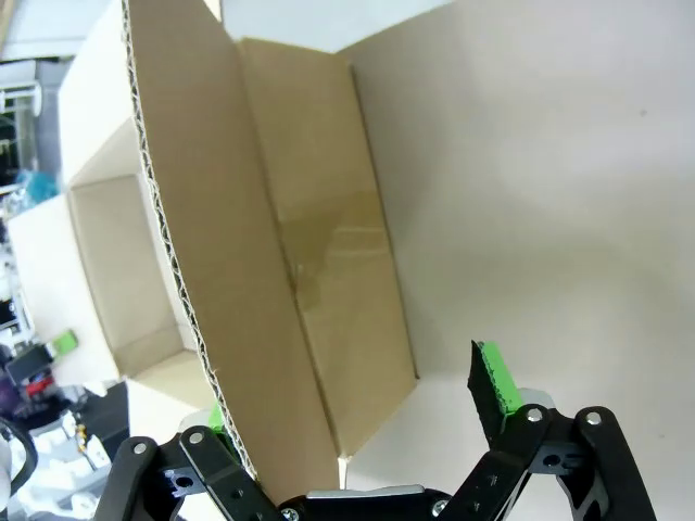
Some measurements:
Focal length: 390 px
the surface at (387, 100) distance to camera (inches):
10.1
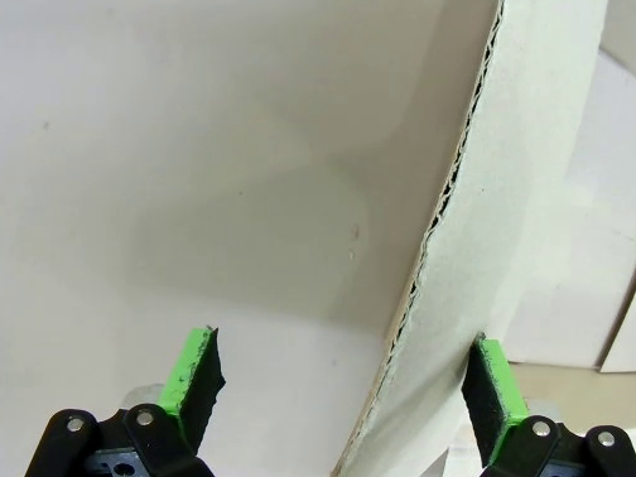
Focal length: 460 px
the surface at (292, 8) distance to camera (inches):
9.0
